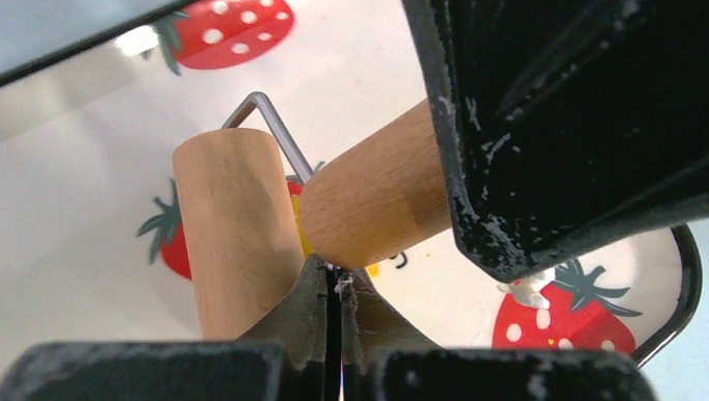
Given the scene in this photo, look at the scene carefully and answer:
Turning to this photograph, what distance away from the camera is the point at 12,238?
0.191 meters

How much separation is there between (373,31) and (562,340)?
0.612 ft

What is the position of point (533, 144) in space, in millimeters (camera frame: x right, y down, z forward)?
(24, -8, 62)

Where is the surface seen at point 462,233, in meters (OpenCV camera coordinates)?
(0.019, 0.006, 0.080)

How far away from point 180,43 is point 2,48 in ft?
0.284

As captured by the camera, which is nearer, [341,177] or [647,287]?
[341,177]

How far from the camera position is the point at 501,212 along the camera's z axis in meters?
0.072

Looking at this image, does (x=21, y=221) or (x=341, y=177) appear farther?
(x=21, y=221)

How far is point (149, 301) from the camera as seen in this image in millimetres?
191

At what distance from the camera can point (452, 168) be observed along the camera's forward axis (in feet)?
0.232

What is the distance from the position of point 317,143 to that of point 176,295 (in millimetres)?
98

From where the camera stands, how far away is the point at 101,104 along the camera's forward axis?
21.6 centimetres

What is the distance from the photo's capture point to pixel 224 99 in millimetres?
226

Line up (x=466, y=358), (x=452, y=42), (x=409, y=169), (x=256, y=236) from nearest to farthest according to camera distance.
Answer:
(x=466, y=358)
(x=452, y=42)
(x=409, y=169)
(x=256, y=236)

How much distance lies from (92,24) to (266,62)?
9.3 cm

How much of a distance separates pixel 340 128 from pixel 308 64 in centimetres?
4.0

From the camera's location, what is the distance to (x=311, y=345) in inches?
3.07

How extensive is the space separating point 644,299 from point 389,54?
0.180 m

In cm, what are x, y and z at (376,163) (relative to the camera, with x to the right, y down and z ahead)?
(0.5, -0.8, 10.2)

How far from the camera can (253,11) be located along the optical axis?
24.5 cm

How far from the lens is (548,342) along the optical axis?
0.681ft

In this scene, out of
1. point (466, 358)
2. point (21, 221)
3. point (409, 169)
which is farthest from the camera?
point (21, 221)
